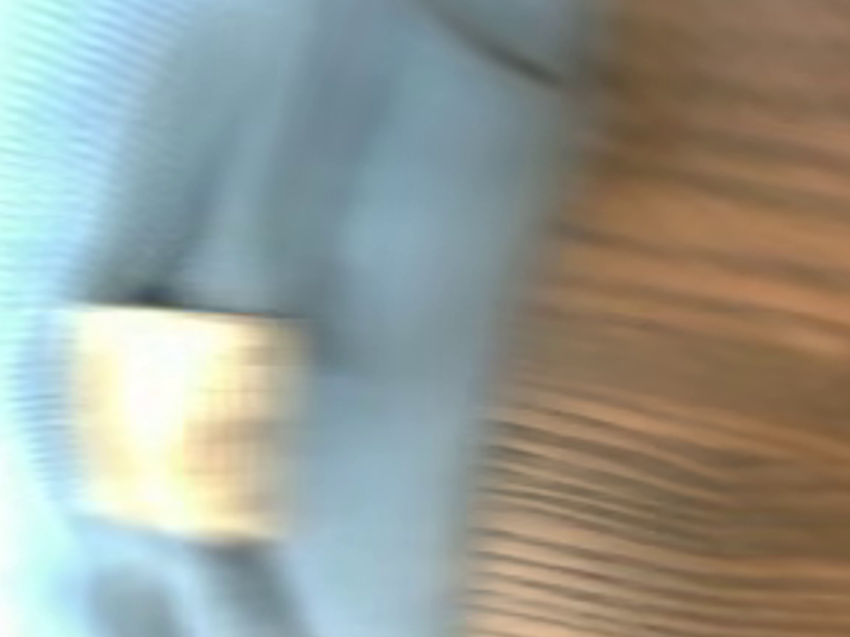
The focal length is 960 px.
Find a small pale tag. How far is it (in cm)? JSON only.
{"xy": [178, 373], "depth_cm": 15.4}
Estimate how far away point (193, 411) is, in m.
0.16
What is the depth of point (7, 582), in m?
0.18
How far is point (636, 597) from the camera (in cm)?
16.3
